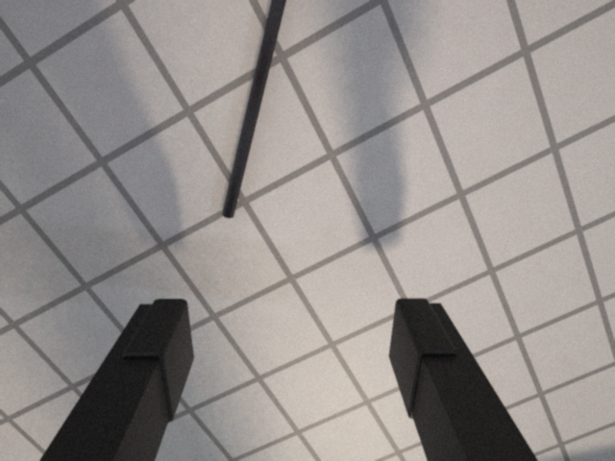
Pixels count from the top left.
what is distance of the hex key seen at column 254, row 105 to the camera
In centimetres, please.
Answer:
About 10.3 centimetres
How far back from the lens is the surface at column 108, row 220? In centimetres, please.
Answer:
About 11.6 centimetres
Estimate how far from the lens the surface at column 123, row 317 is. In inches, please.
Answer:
About 5.0 inches
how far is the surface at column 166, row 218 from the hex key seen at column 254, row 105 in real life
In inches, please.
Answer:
About 1.7 inches
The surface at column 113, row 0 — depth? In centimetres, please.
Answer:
About 9.6 centimetres
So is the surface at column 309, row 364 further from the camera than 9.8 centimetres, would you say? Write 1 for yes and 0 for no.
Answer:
1
